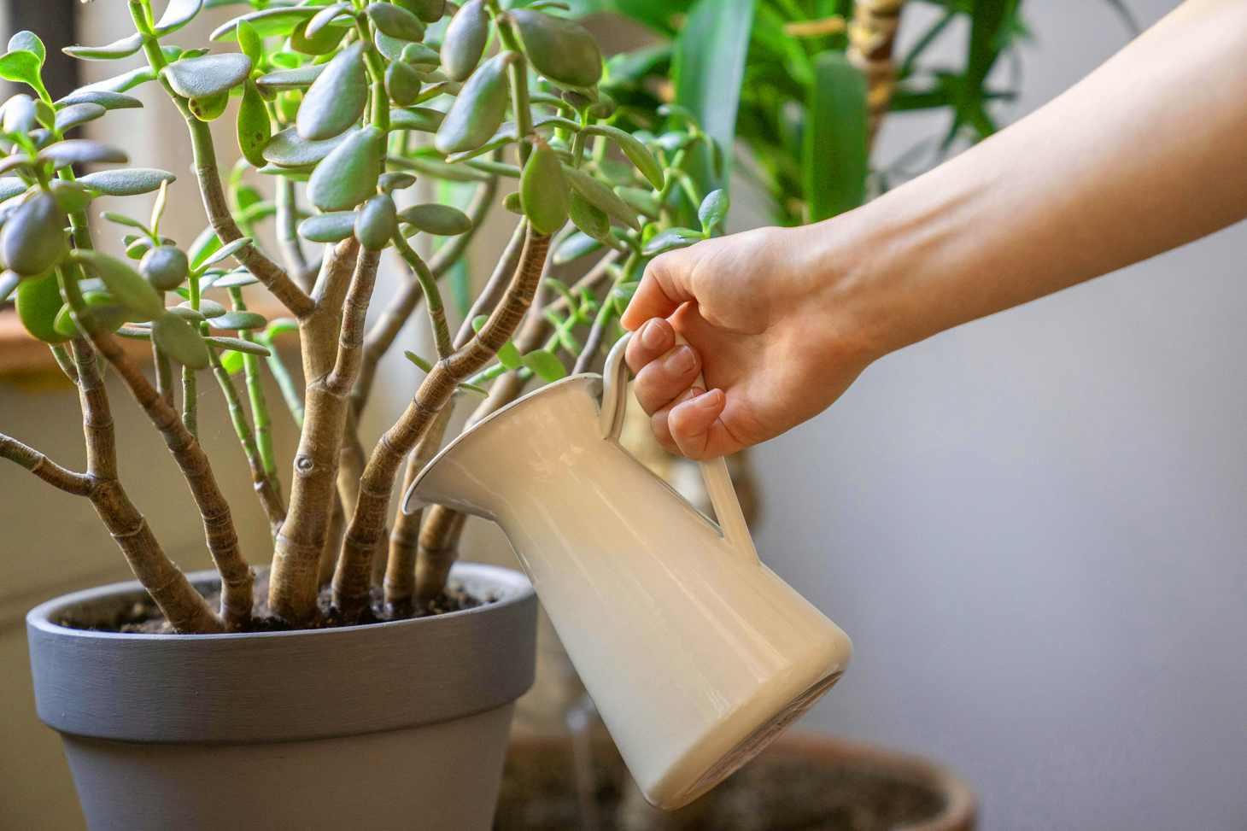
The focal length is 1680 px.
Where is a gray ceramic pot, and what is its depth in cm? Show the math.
Pixel: (288, 714)
Endpoints: (45, 722), (512, 706)
Apparent span = √((512 - 45)² + (722 - 706)²) = 467 px
Physical span ≈ 19.2 cm
Distance = focal length × physical span / apparent span = 1680 × 19.2 / 467 = 69.1 cm
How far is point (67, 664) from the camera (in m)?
0.69
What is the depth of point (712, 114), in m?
1.01
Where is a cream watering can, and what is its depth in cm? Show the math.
Pixel: (644, 585)
Endpoints: (501, 409), (767, 743)
Apparent span = √((767 - 501)² + (743 - 409)²) = 427 px
Physical span ≈ 16.8 cm
Distance = focal length × physical span / apparent span = 1680 × 16.8 / 427 = 66.1 cm
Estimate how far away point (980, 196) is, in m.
0.67
